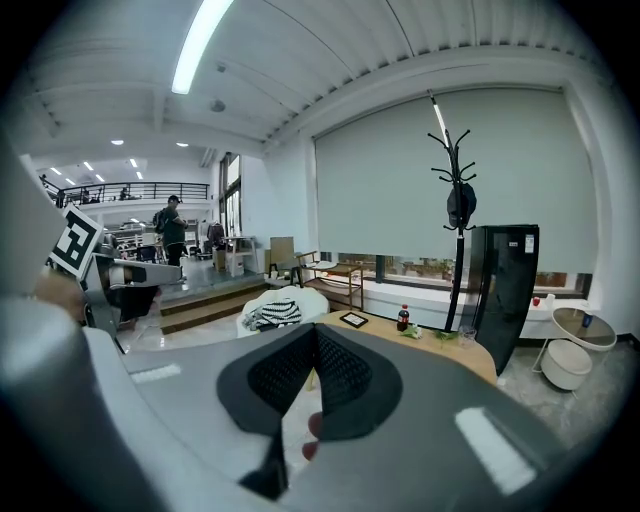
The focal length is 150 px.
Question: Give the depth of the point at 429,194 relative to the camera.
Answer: 119.2 cm

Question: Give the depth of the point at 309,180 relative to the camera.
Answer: 200.1 cm

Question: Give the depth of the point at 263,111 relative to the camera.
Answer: 161.8 cm

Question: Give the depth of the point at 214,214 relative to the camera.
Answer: 551.6 cm

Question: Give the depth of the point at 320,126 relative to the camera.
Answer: 178.0 cm

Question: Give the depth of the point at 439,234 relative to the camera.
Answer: 118.3 cm

